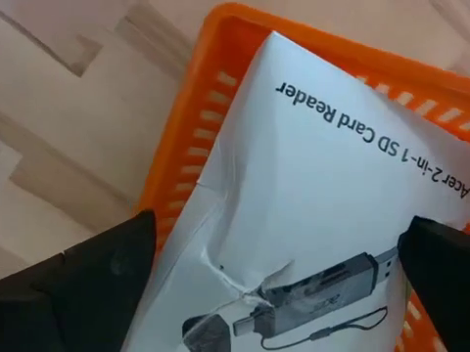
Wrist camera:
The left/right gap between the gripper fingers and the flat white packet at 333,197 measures 13 mm right.
